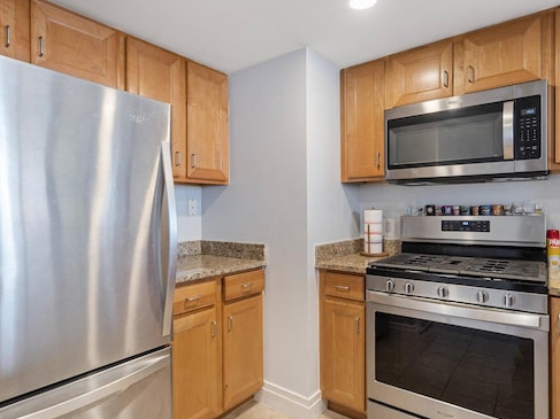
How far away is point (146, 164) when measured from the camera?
1.39 metres

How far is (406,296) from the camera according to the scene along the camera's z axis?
1784mm

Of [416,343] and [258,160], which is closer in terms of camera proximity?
[416,343]

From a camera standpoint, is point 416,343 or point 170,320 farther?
point 416,343

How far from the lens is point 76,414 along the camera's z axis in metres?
1.18

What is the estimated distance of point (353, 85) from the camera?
239 centimetres

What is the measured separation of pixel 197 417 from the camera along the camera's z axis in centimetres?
185

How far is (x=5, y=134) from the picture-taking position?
3.38ft

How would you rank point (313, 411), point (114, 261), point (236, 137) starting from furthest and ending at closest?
point (236, 137) → point (313, 411) → point (114, 261)

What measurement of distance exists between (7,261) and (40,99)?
1.63ft

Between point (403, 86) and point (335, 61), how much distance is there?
18.4 inches

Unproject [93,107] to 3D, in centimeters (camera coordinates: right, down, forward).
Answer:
(-64, -35, 123)

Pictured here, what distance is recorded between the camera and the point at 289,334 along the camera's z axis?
2.18m

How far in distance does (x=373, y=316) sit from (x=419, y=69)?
147 centimetres

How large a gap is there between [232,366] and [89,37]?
1941 mm

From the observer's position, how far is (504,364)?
153 cm

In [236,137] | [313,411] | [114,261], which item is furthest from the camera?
[236,137]

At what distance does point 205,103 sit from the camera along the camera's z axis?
238 cm

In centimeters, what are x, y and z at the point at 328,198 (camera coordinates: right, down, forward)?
(31, -7, 230)

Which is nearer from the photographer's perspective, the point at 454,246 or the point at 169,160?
the point at 169,160

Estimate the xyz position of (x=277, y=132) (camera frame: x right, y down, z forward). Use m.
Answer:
(-0.01, -0.48, 2.25)

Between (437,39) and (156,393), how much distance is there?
91.2 inches

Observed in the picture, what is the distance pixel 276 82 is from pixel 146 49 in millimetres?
777
